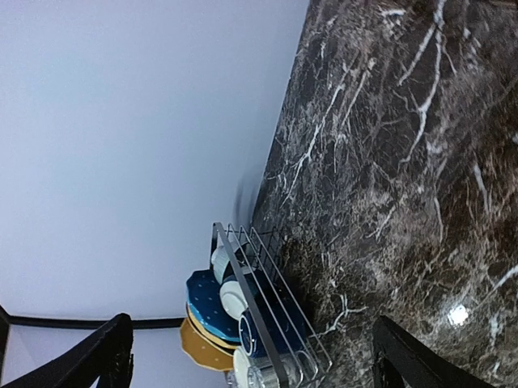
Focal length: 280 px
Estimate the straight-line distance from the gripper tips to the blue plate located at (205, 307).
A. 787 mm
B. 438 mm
B
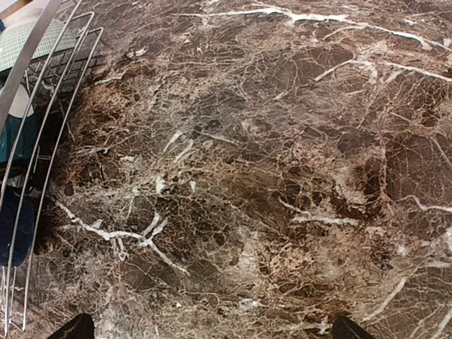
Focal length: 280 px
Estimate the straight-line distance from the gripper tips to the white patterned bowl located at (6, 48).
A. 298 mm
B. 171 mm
A
